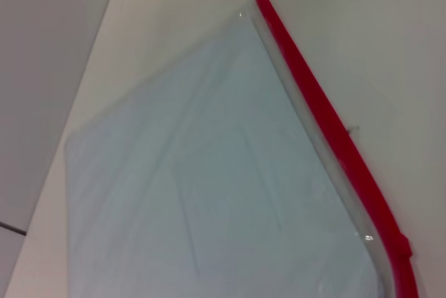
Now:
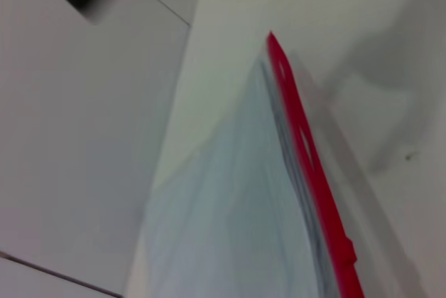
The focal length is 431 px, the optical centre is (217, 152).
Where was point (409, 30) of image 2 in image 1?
[369, 5]
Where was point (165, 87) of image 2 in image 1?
[88, 5]
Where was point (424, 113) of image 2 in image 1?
[374, 94]
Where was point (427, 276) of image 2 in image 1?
[358, 254]
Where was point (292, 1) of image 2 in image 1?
out of view
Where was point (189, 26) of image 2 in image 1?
out of view
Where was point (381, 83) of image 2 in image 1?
[334, 54]
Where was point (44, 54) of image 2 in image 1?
out of view
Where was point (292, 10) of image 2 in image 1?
out of view
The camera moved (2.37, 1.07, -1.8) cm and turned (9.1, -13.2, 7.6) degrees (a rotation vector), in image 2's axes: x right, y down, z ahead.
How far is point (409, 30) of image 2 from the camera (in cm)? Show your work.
Match in image 1: (369, 5)
Lens distortion: small
Corrected for the turn = (369, 5) rotated by (-9.1, 13.2, -7.6) degrees = (463, 40)
Shift in x = 463 − 409 = 54 px
Pixels from centre = 463 − 217 = 246 px
Depth = (focal length × move right − pixels from centre × move ahead) / shift = (431 × 2.37 − 246 × (-1.8)) / 54 = (1021.47 − (-442.8)) / 54 = 1464.27 / 54 = 27.1 cm
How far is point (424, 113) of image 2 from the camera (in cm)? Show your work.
Match in image 1: (374, 94)
Lens distortion: small
Corrected for the turn = (374, 94) rotated by (-9.1, 13.2, -7.6) degrees = (490, 131)
Shift in x = 490 − 424 = 66 px
Pixels from centre = 490 − 217 = 273 px
Depth = (focal length × move right − pixels from centre × move ahead) / shift = (431 × 2.37 − 273 × (-1.8)) / 66 = (1021.47 − (-491.4)) / 66 = 1512.87 / 66 = 22.9 cm
